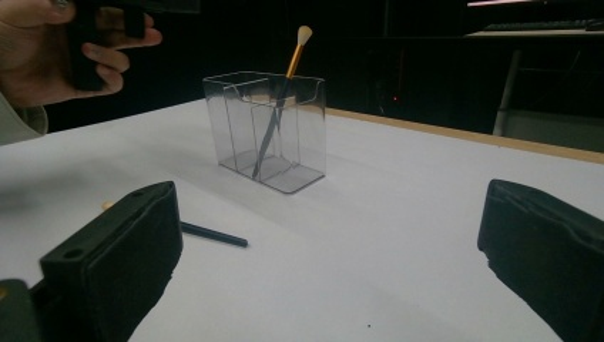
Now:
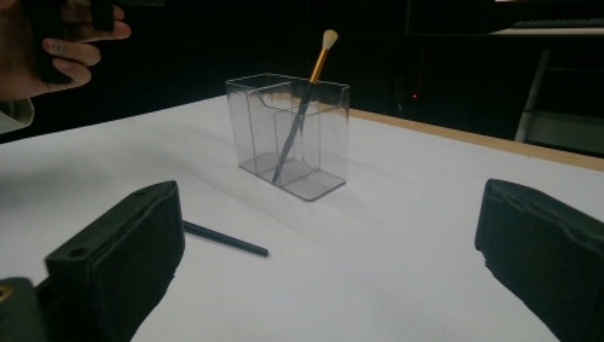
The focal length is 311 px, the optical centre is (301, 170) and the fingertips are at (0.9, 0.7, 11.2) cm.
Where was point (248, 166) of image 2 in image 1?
[228, 163]
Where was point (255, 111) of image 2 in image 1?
[233, 106]
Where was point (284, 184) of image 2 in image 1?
[263, 179]
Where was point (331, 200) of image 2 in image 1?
[310, 192]
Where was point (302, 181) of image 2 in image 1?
[282, 176]
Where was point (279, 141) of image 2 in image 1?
[258, 136]
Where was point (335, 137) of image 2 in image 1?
[313, 132]
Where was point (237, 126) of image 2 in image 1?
[215, 122]
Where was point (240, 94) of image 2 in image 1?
[217, 90]
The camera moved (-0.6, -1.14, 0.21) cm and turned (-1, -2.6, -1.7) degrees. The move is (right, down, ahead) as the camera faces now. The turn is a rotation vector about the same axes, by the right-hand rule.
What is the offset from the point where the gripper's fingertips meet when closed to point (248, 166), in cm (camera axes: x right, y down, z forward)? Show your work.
Match in image 1: (228, 163)
Lens distortion: small
With the camera's turn undone = (228, 163) rotated by (1, 2.6, 1.7) degrees = (243, 156)
Shift in y = 156 - 166 = -10 px
Pixels from centre = 156 - 170 = -14 px
Depth = (focal length * move down - pixels from centre * move ahead) / shift = (311 * (-1.14) - (-14) * 0.21) / (-10) = (-354.54 - (-2.94)) / (-10) = -351.6 / (-10) = 35.2 cm
Right of the camera = (x - centre x) * depth / focal length = (248 - 301) * 35.2 / 311 = -6.0 cm
Down from the camera = (y - centre y) * depth / focal length = (166 - 170) * 35.2 / 311 = -0.5 cm
From the fingertips = (right, down, depth) - fingertips = (-6.0, -0.5, 35.2) - (0.9, 0.7, 11.2) = (-6.9, -1.2, 24.0) cm
Between the fingers? no
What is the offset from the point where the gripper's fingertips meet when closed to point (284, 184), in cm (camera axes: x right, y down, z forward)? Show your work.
Match in image 1: (263, 179)
Lens distortion: small
With the camera's turn undone = (263, 179) rotated by (1, 2.6, 1.7) degrees = (277, 173)
Shift in y = 173 - 184 = -11 px
Pixels from centre = 173 - 170 = 3 px
Depth = (focal length * move down - pixels from centre * move ahead) / shift = (311 * (-1.14) - 3 * 0.21) / (-11) = (-354.54 - 0.63) / (-11) = -355.17 / (-11) = 32.3 cm
Right of the camera = (x - centre x) * depth / focal length = (284 - 301) * 32.3 / 311 = -1.8 cm
Down from the camera = (y - centre y) * depth / focal length = (184 - 170) * 32.3 / 311 = 1.5 cm
From the fingertips = (right, down, depth) - fingertips = (-1.8, 1.5, 32.3) - (0.9, 0.7, 11.2) = (-2.7, 0.8, 21.1) cm
Between the fingers? no
